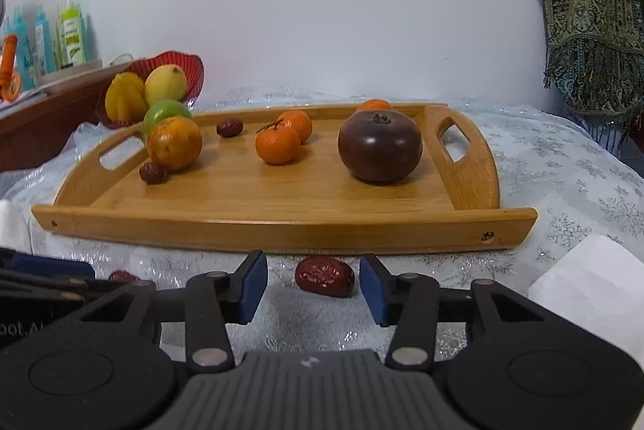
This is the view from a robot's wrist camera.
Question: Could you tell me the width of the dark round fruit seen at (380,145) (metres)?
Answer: 0.06 meters wide.

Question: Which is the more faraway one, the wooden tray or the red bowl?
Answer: The red bowl, by depth.

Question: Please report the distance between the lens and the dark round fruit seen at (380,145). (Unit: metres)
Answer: The depth is 0.24 meters.

